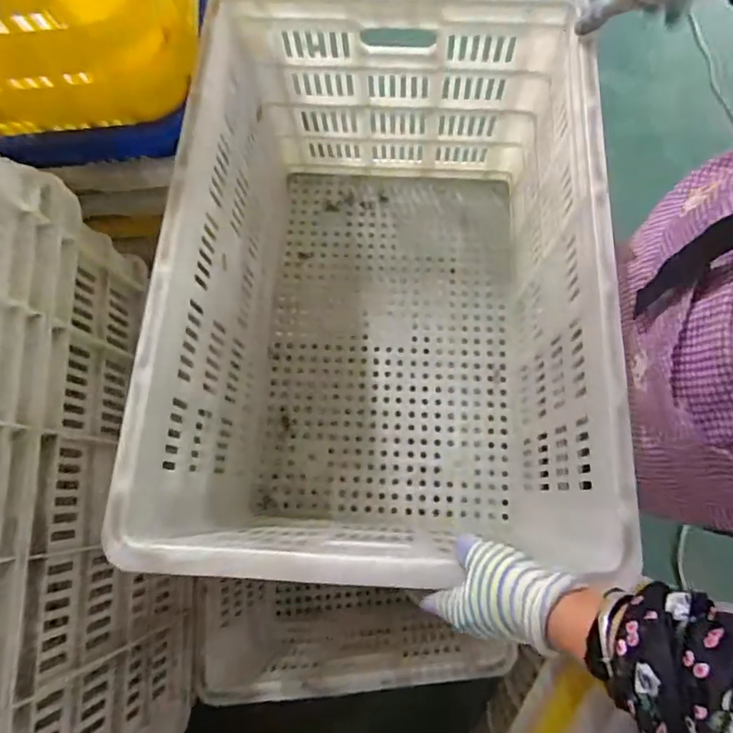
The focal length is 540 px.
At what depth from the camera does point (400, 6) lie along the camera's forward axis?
654 mm

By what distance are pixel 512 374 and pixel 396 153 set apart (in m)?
0.472

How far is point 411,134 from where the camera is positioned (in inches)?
35.34

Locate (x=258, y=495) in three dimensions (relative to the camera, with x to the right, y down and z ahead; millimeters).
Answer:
(-174, 204, 915)

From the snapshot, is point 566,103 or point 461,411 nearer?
point 566,103

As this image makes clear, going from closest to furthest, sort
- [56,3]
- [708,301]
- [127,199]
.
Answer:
[708,301], [56,3], [127,199]

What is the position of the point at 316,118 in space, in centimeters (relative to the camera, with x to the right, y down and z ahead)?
(-8.4, -42.8, 88.3)

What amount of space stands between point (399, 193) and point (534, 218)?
30.9cm

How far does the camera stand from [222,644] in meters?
0.911

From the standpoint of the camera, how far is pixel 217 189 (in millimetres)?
670

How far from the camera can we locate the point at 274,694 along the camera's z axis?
0.843 meters

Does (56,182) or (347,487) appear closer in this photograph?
(56,182)

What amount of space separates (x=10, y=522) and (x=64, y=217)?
329 mm

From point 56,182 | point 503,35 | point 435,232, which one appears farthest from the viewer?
point 435,232

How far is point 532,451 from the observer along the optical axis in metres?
0.803

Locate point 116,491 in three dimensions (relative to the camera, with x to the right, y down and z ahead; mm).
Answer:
(-230, 112, 523)

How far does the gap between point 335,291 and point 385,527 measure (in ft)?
1.367

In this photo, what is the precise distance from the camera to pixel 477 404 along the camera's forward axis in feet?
2.998

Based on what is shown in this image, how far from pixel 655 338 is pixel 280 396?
61.8 centimetres

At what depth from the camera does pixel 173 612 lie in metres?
0.841

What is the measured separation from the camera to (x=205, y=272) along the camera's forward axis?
0.656 meters

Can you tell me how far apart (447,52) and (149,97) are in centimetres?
41.7

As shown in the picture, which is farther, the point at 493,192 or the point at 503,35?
the point at 493,192
